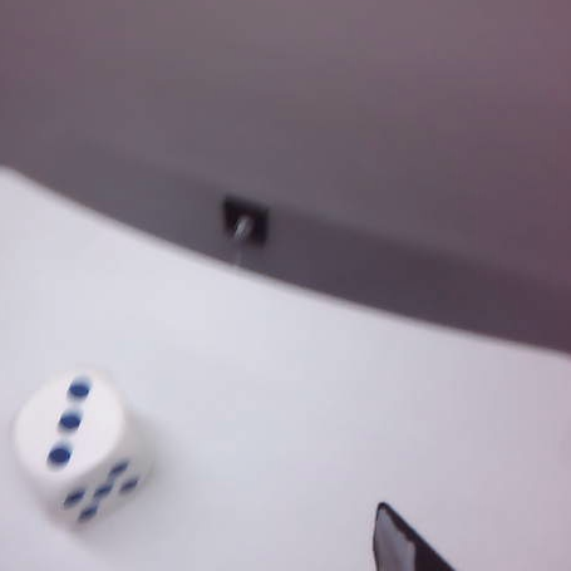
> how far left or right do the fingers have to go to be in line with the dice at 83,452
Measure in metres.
Left by 0.078 metres.
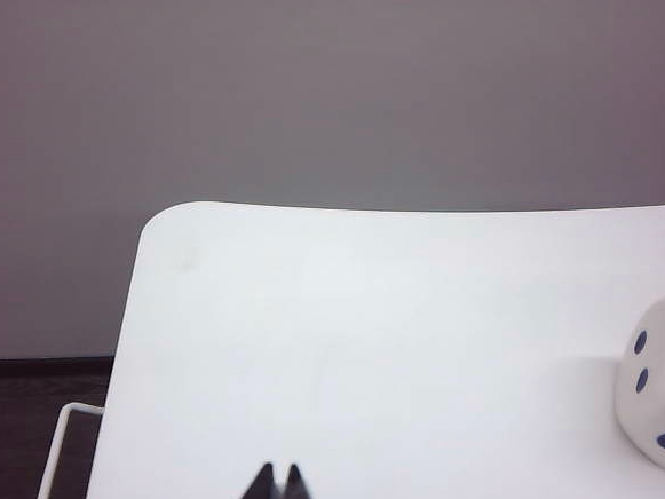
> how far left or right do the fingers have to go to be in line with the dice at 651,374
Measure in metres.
Right by 0.186 metres.
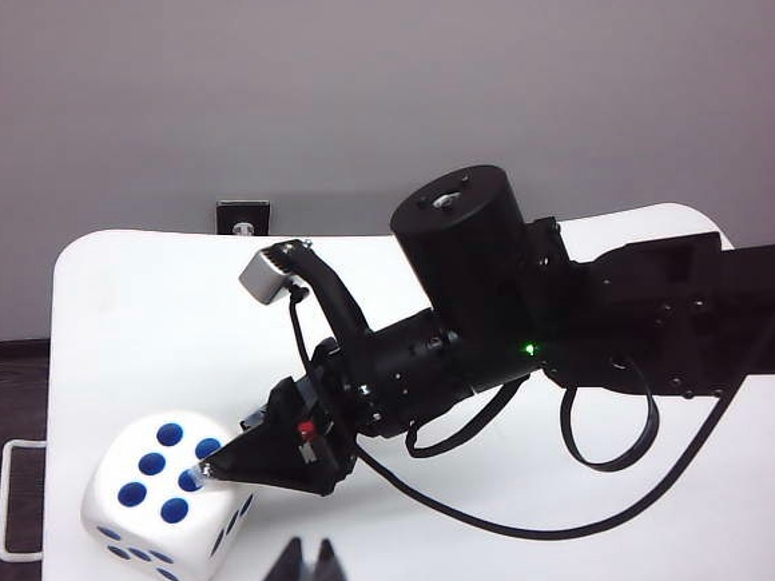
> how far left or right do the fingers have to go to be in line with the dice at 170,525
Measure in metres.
Left by 0.100 metres.
